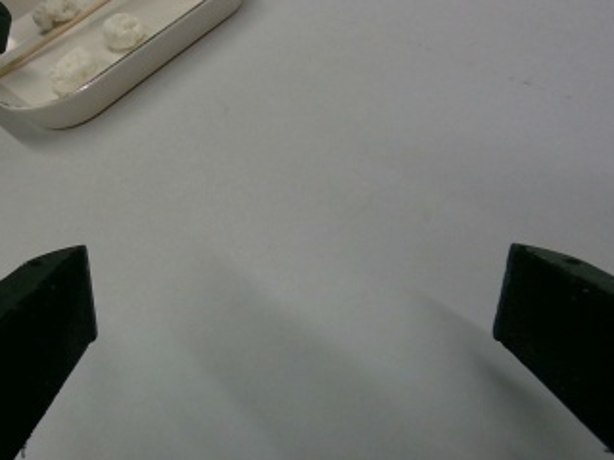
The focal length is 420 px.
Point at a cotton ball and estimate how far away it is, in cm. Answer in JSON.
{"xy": [123, 33], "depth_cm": 21.2}
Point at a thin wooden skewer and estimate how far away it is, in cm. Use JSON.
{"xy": [16, 62], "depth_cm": 23.7}
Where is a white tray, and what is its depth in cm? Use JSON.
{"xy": [33, 92], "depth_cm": 21.5}
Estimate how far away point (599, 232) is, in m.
0.118
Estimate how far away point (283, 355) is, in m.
0.114
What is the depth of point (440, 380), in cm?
10.3
